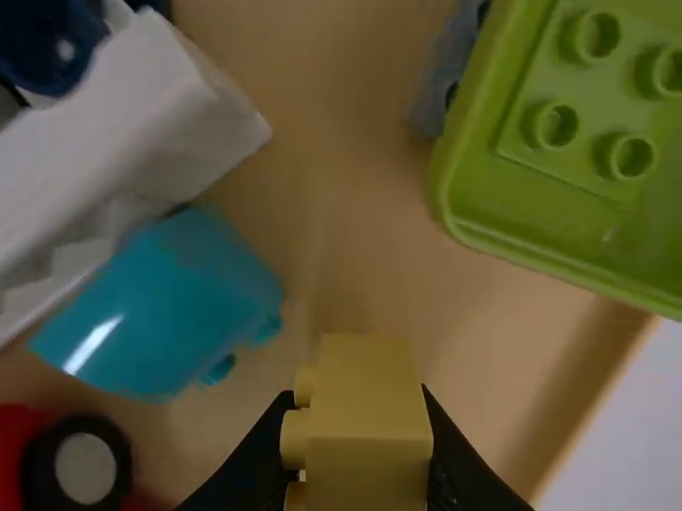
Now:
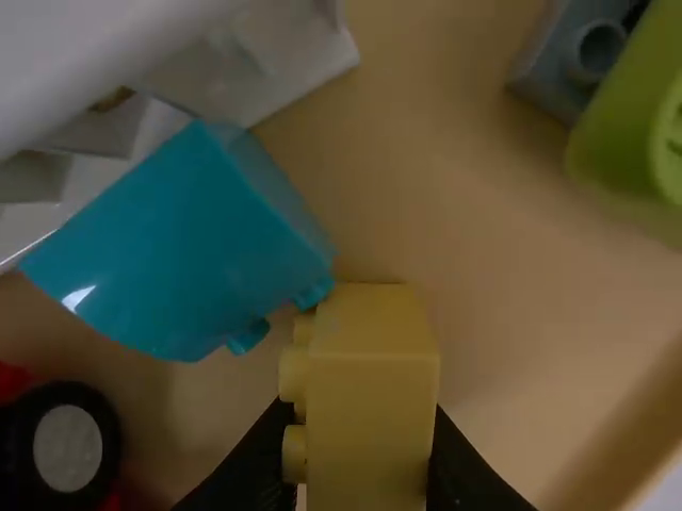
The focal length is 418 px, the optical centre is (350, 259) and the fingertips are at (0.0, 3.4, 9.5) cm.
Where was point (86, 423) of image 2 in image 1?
[99, 446]
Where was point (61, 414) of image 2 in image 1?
[76, 441]
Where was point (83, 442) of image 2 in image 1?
[98, 462]
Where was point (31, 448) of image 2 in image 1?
[54, 471]
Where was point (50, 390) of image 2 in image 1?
[65, 423]
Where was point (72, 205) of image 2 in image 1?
[61, 280]
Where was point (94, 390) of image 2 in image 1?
[102, 419]
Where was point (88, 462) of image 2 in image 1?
[105, 478]
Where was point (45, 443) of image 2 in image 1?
[65, 466]
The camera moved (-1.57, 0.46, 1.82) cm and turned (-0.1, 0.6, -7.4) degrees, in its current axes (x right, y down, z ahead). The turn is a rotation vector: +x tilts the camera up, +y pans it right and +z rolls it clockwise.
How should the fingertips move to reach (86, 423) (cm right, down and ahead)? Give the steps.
Match in image 1: (99, 446)
Lens distortion: small, but the point shifts too little to triangulate reliably
Depth by eye ≈ 8.9 cm
Right of the camera = (x - centre x) * depth / focal length = (86 - 350) * 8.9 / 418 = -5.6 cm
Down from the camera = (y - centre y) * depth / focal length = (423 - 259) * 8.9 / 418 = 3.5 cm
From the fingertips = (right, down, depth) - fingertips = (-5.6, 3.5, 8.9) - (0.0, 3.4, 9.5) = (-5.6, 0.1, -0.6) cm
If I closed now, would that point be between the fingertips? no
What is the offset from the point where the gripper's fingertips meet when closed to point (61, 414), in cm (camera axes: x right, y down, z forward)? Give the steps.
Match in image 1: (76, 441)
Lens distortion: small
Corrected for the turn = (76, 441) rotated by (0.1, -0.6, 7.4) degrees = (49, 404)
Disparity in x = 49 - 61 = -12 px
Pixels from centre = 49 - 350 = -301 px
Depth = (focal length * move right - pixels from centre * move ahead) / disparity = (418 * (-1.57) - (-301) * 1.82) / (-12) = (-656.26 - (-547.82)) / (-12) = -108.44 / (-12) = 9.0 cm
Right of the camera = (x - centre x) * depth / focal length = (61 - 350) * 9.0 / 418 = -6.2 cm
Down from the camera = (y - centre y) * depth / focal length = (414 - 259) * 9.0 / 418 = 3.3 cm
From the fingertips = (right, down, depth) - fingertips = (-6.2, 3.3, 9.0) - (0.0, 3.4, 9.5) = (-6.2, -0.1, -0.5) cm
If I closed now, would that point be between the fingertips? no
